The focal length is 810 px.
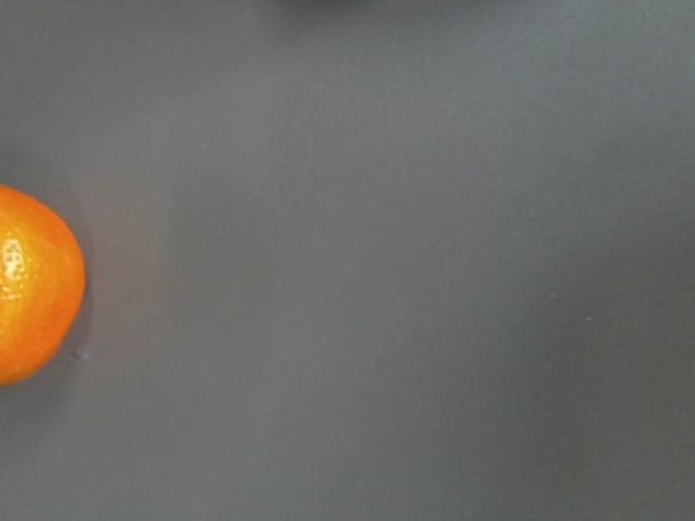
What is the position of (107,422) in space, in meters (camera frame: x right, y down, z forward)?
(-0.089, 0.060, 0.300)

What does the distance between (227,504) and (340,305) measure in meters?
0.082

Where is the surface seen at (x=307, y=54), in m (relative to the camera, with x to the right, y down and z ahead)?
(-0.015, -0.077, 0.301)

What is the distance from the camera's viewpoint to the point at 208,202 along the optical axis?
0.302 meters

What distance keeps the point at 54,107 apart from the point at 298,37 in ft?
0.324

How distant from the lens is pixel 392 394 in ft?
0.943

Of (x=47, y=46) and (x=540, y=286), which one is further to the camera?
(x=47, y=46)

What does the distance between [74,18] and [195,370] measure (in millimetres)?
146

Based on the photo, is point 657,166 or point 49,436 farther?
point 49,436

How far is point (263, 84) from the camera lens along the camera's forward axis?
0.303 metres

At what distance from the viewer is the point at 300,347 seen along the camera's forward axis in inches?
11.54

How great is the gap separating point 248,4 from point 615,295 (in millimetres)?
173

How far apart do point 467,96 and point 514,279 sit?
6.9 centimetres

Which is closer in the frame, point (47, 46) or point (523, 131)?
point (523, 131)

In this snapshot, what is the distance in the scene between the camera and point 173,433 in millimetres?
297

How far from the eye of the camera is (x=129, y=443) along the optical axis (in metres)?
0.298

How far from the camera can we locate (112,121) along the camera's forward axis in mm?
310

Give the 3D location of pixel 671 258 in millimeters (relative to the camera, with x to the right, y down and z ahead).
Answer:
(113, -1, 278)

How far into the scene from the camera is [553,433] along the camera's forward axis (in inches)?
10.99

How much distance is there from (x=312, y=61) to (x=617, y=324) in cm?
14.6

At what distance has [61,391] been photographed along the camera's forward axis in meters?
0.303
